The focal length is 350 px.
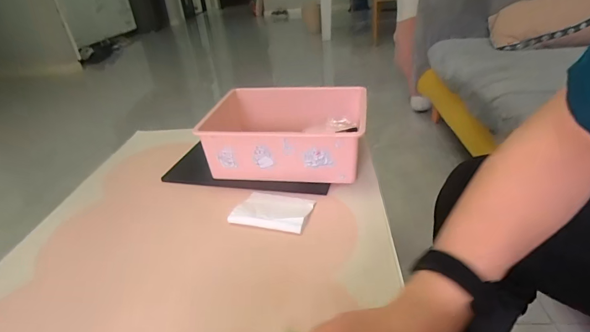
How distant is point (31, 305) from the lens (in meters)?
0.454

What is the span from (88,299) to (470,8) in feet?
5.355

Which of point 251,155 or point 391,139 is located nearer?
point 251,155

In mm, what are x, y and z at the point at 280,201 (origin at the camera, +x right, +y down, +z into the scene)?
(-26, 63, 616)

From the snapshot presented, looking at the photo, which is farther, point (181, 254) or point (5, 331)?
point (181, 254)

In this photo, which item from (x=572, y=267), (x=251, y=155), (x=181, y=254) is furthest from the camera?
(x=251, y=155)

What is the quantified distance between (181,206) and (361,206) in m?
0.329

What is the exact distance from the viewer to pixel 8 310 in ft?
1.469

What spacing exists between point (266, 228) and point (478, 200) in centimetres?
33.2

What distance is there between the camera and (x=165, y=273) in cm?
51.1

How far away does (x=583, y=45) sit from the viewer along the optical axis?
1.091 metres

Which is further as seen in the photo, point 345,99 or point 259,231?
point 345,99

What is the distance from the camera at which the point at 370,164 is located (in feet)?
2.102

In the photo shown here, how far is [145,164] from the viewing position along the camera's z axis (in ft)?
2.618

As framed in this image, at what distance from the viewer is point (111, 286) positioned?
1.611ft

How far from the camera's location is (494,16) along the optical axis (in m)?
1.265

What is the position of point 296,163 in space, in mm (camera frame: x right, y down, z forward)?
(2, -5, 624)

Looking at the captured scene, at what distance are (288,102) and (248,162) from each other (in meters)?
0.203

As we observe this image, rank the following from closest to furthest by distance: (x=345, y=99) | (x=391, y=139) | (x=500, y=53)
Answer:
(x=345, y=99) → (x=500, y=53) → (x=391, y=139)

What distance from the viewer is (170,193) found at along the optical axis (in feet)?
2.242

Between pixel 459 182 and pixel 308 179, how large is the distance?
0.857ft

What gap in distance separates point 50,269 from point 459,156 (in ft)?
4.629

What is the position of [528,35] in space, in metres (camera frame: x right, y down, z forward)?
(0.816, -0.456, 1.203)
